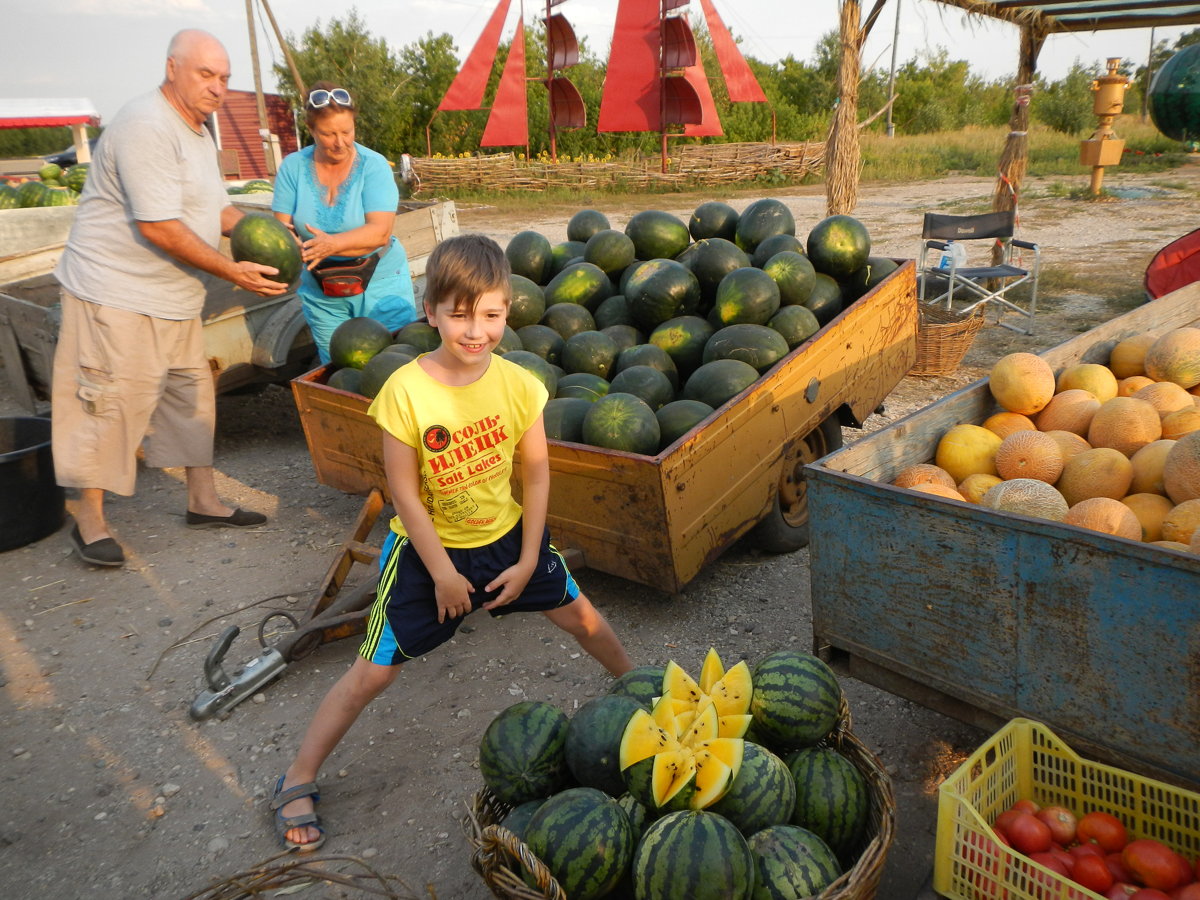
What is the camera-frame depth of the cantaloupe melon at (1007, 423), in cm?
336.3
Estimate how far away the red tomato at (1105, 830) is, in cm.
198.4
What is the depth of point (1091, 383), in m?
3.55
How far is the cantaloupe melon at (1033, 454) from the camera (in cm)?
298.0
